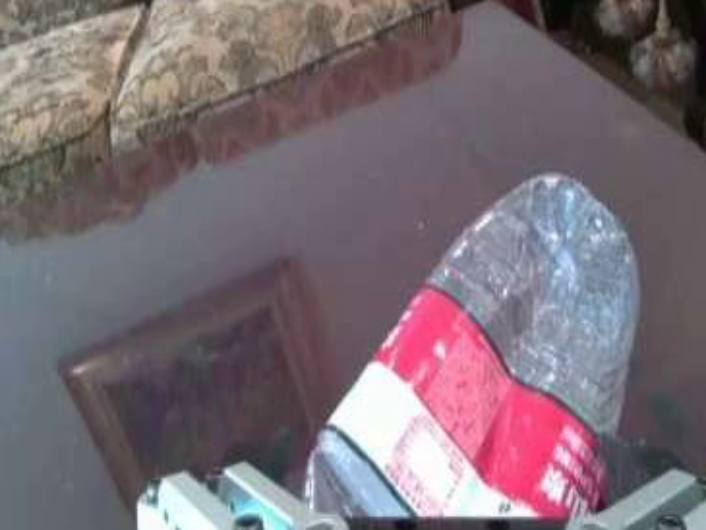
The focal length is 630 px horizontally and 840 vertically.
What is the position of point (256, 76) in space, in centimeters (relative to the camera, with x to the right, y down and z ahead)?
(-13.8, -20.4, 91.2)

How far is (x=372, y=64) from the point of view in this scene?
56.8 centimetres

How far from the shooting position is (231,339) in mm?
355

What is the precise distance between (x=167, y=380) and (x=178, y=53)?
2.255 ft

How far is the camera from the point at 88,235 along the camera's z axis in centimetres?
49.9

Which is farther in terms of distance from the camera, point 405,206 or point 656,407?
point 405,206

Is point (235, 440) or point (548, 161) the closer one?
point (235, 440)

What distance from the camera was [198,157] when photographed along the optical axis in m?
0.537

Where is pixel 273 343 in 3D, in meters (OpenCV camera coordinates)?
(-0.042, 0.031, 0.341)

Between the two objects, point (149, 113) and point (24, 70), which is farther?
point (24, 70)

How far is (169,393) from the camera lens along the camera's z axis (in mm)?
340

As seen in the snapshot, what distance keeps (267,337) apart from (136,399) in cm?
7.3

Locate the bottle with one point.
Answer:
[505,347]

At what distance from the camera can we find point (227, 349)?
350 millimetres

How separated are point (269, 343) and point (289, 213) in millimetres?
104

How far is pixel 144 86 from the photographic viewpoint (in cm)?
92.8

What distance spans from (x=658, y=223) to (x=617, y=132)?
0.082m

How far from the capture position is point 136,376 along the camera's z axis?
35.9 cm
